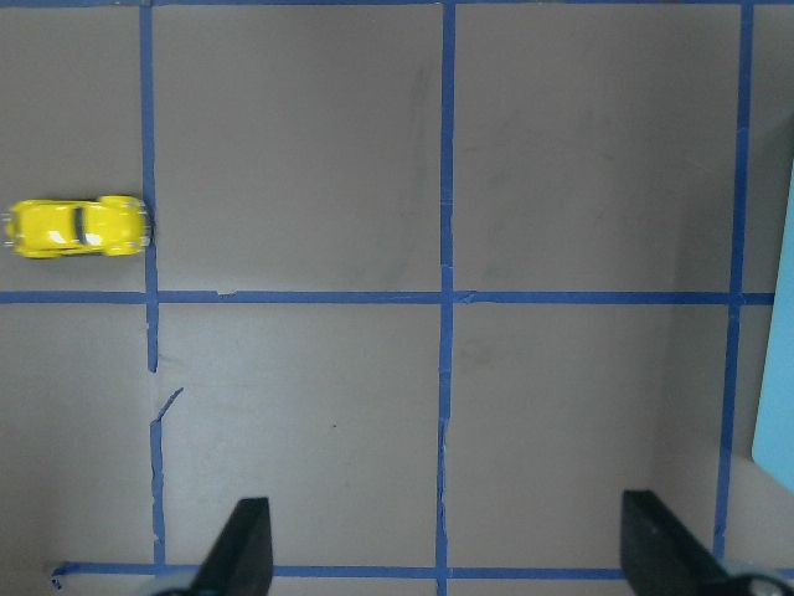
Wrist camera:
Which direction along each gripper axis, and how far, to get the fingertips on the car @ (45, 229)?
left 29.5 centimetres / up 8.5 centimetres / forward 30.5 centimetres
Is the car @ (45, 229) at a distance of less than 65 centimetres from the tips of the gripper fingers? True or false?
true
